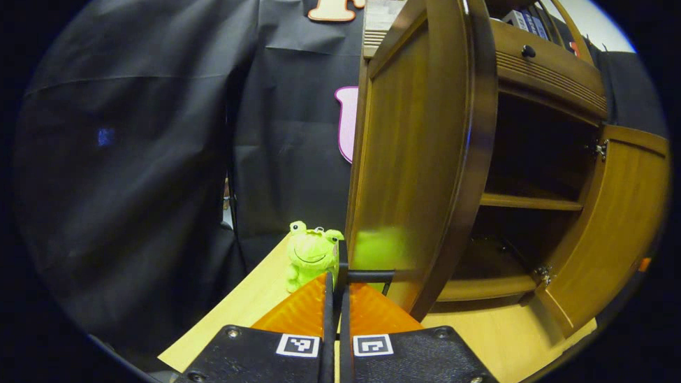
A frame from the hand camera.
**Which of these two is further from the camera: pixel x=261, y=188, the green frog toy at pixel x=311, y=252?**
Pixel x=261, y=188.

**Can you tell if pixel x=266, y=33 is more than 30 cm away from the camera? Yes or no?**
Yes.

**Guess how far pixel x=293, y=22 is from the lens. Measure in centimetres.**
54.4 cm.

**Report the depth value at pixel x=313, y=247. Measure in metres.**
0.490 m.

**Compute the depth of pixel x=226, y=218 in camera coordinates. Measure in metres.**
0.698 m.

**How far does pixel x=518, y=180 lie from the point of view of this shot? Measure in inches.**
18.8 in.

